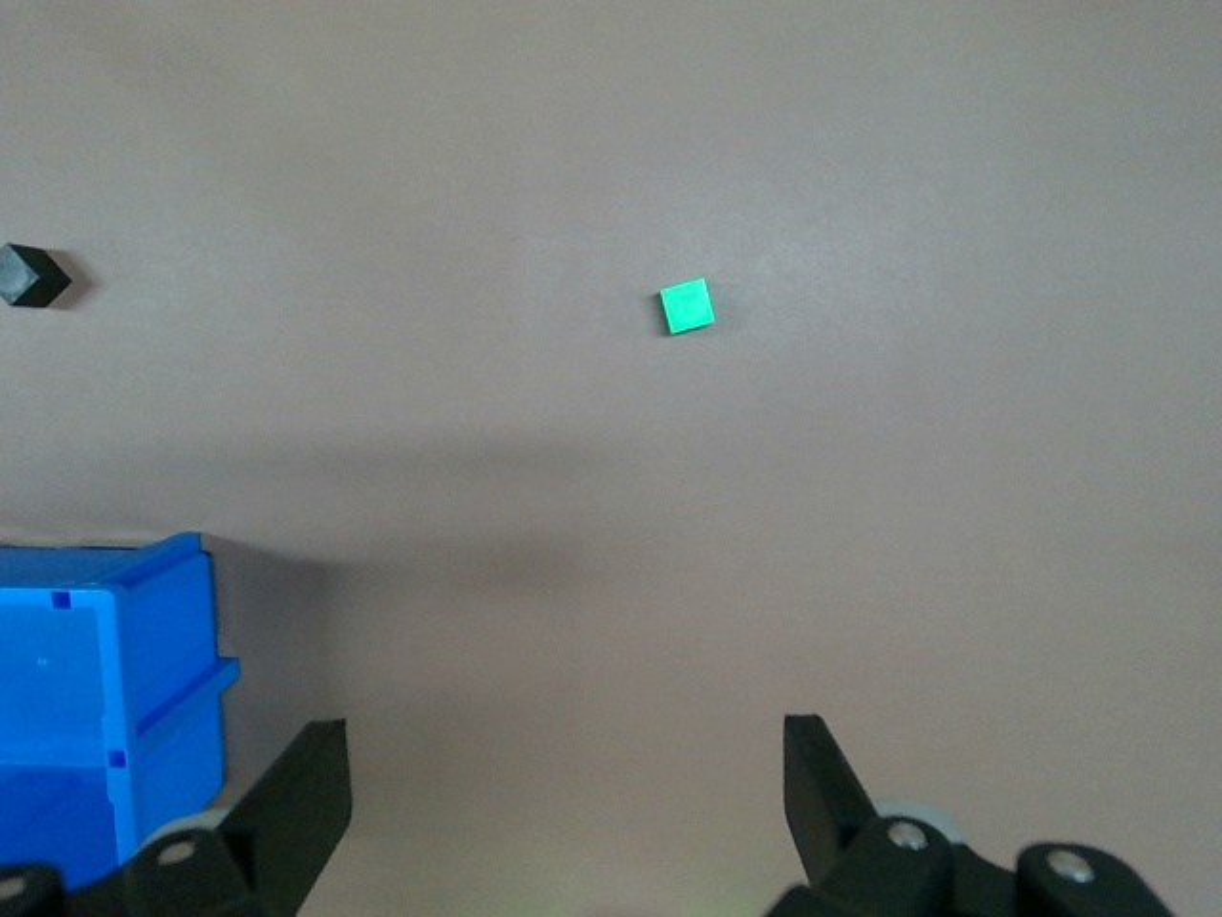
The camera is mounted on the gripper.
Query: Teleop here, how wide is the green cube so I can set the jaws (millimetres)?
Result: 40 mm.
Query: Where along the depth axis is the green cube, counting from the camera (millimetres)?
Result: 573 mm.
